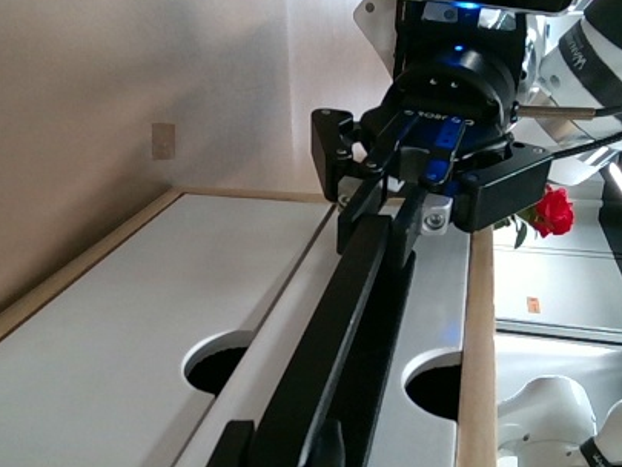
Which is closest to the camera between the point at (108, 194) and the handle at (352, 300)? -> the handle at (352, 300)
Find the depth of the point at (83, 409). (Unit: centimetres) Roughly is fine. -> 21 cm
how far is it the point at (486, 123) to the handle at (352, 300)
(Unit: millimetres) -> 155 mm
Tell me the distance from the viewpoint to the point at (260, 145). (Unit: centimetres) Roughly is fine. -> 56 cm
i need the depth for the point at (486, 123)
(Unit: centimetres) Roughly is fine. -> 31 cm
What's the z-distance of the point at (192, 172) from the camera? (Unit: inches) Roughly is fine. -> 17 in
